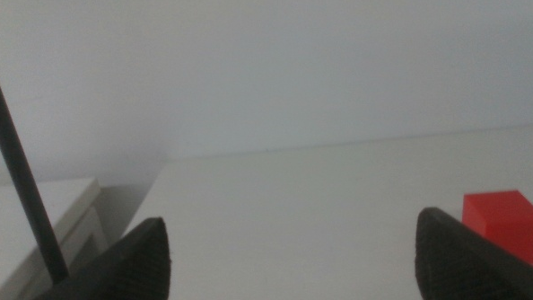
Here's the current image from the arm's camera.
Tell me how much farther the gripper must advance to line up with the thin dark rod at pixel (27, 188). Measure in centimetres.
29.3 centimetres

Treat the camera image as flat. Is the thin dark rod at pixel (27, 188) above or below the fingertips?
above

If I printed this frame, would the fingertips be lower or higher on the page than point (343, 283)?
higher

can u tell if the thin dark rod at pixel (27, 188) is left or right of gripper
left

